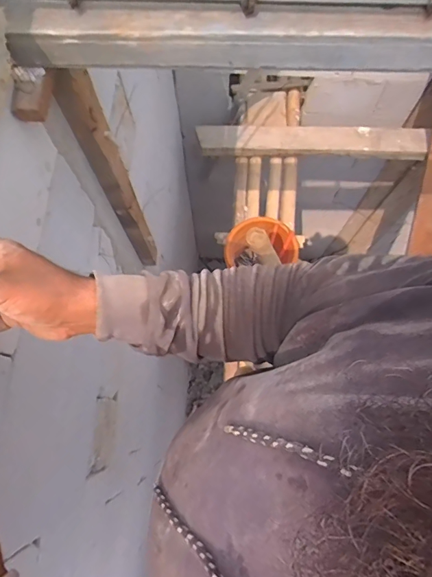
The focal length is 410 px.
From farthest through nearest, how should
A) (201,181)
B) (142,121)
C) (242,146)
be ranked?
(201,181)
(142,121)
(242,146)

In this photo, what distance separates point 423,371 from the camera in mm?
229

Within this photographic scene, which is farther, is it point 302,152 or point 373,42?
point 302,152

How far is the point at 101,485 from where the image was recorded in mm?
1032

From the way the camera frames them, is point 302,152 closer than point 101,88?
No

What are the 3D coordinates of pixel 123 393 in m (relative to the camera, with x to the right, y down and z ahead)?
(-0.380, 0.430, 1.675)

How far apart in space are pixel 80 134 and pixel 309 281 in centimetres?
51.3

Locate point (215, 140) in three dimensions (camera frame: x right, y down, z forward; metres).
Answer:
(-0.001, -0.634, 1.758)

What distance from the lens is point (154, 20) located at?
0.458 m

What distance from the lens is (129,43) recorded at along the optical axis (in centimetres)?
46.2

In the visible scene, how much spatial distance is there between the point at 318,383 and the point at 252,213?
4.910 feet

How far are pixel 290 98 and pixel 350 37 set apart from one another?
4.968 feet

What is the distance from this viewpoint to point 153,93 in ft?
6.098

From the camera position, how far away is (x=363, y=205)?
9.053ft

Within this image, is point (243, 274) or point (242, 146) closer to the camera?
point (243, 274)

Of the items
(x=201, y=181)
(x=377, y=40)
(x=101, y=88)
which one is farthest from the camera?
(x=201, y=181)

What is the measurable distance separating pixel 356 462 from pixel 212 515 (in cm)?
14.9

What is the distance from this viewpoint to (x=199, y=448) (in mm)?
387

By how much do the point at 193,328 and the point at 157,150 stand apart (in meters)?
1.921

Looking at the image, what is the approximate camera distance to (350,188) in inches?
102.41

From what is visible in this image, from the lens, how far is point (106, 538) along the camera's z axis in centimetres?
103.4

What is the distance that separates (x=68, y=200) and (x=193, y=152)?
5.422 ft

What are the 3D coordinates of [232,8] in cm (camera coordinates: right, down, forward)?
(1.8, -30.7, 45.0)
